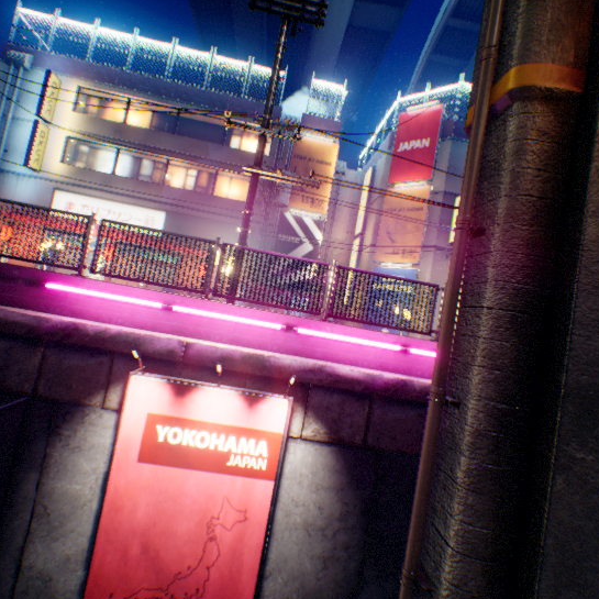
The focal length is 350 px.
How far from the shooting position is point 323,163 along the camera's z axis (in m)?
20.4

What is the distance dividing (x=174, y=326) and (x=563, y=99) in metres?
7.23

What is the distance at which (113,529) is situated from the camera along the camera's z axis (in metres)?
5.74

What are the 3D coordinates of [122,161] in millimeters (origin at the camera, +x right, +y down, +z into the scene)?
(-10472, -8221, 20469)

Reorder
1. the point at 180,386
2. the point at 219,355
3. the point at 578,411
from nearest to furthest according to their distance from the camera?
the point at 578,411, the point at 180,386, the point at 219,355

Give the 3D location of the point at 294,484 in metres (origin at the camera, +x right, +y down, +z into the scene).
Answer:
(-0.10, 3.44, 6.70)

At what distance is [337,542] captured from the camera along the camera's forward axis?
267 inches

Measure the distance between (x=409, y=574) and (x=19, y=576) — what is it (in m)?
6.53

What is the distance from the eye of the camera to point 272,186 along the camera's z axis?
639 inches

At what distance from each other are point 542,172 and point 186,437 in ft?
21.9

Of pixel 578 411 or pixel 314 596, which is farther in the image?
pixel 314 596

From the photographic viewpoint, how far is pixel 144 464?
5.80 metres

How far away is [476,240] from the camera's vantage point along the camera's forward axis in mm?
5330

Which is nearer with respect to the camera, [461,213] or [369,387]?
[461,213]

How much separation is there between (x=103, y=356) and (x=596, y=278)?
7.60 m

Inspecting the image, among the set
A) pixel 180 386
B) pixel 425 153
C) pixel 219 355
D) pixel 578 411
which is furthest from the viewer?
pixel 425 153

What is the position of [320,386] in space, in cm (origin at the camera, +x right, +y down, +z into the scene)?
(40, 164, 675)

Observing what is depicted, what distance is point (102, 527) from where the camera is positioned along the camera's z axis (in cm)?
572

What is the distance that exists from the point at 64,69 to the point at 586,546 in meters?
27.4

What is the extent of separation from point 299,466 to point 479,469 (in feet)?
10.6

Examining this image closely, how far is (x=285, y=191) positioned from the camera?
1641 centimetres

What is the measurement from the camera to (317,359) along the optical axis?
6.97 m

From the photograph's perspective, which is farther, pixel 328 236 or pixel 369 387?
pixel 328 236
